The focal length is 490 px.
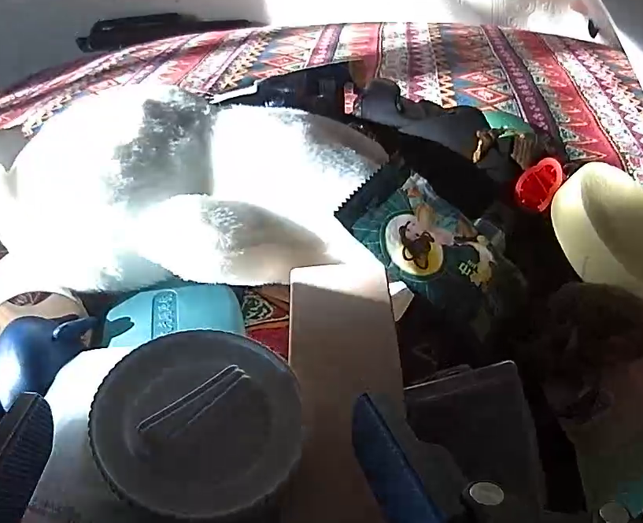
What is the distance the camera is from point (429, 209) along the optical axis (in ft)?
0.67

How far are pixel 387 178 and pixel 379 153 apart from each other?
68mm

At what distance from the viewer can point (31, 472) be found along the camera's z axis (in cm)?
8.4

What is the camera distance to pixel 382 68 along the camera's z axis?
48.2cm

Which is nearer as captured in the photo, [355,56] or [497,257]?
[497,257]

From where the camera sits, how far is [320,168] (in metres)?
0.21

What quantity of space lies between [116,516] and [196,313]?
97 millimetres

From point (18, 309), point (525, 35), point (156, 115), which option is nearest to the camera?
point (18, 309)

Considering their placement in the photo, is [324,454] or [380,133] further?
[380,133]

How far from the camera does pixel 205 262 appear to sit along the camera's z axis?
198 mm

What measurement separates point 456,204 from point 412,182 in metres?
0.06

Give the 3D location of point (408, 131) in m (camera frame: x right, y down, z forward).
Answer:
(0.059, -0.083, 0.305)

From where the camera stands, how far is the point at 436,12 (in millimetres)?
707

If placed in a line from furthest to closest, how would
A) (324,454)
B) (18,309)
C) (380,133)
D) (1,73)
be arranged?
(1,73), (380,133), (18,309), (324,454)

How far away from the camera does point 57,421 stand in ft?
0.51

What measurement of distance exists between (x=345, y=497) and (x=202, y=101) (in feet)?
0.65

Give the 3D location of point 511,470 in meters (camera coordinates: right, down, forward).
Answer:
(0.072, 0.072, 0.154)

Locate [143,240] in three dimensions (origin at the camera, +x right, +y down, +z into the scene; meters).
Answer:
(-0.077, -0.009, 0.199)

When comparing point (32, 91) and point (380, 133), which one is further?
point (32, 91)

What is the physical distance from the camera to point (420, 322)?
0.21 metres

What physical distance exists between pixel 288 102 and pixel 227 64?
0.25 metres

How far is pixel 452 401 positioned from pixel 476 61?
447mm

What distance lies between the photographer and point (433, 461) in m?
0.09
